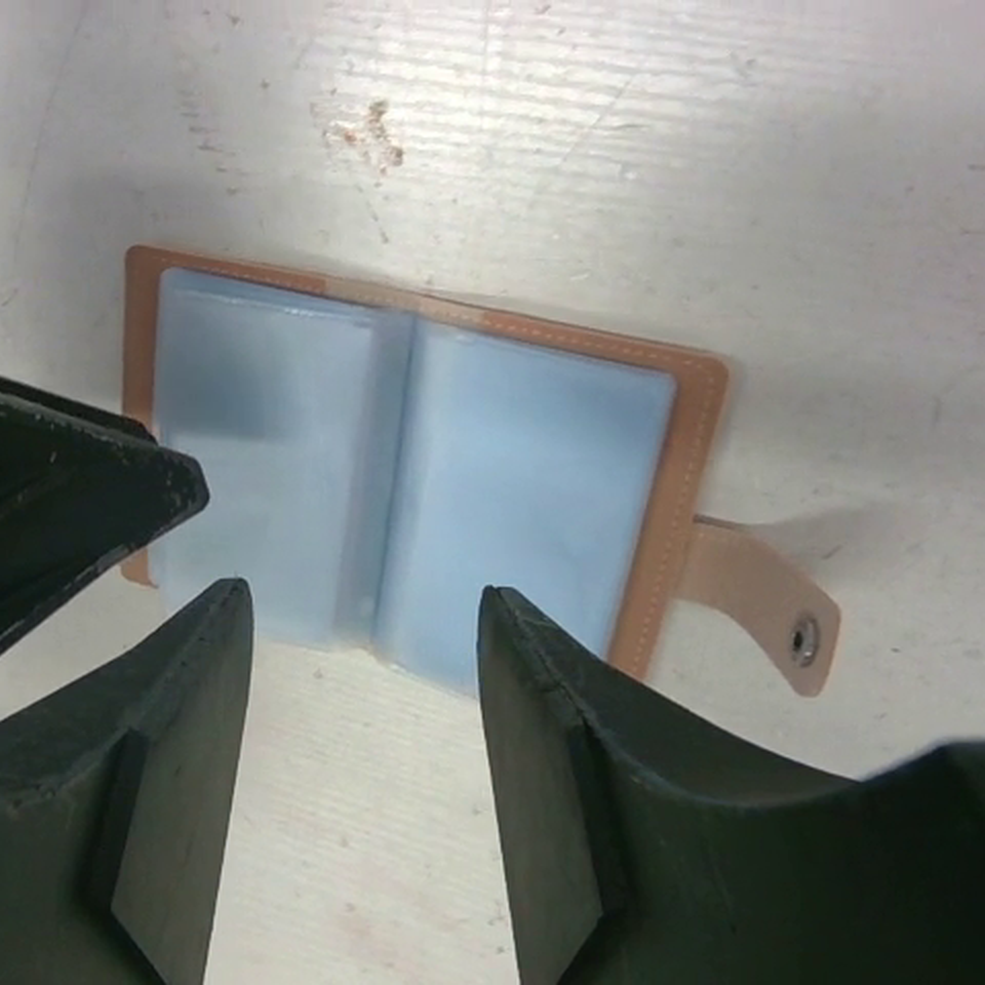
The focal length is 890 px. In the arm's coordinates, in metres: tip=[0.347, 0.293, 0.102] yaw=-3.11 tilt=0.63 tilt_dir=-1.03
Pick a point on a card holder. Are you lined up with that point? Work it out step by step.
Card holder: pixel (448, 446)
Going straight down, the gripper lands at: (479, 459)
Offset right in the image ≈ -0.009 m
Offset up in the image ≈ 0.002 m
Image right, in the arm's axes = (cos(yaw), sin(yaw)) = (cos(-3.11), sin(-3.11)) = (-1.000, -0.032)
Image up, in the arm's axes = (-sin(yaw), cos(yaw)) = (0.032, -1.000)
Move = offset right · image right + offset up · image up = -0.009 · (-1.000, -0.032) + 0.002 · (0.032, -1.000) = (0.009, -0.002) m
Goal = tip + move = (0.347, 0.293) + (0.009, -0.002) = (0.356, 0.291) m
Distance to move = √(0.009² + (-0.002)²) = 0.009 m
Lined up (within 0.02 m)? 0.009 < 0.02, so yes
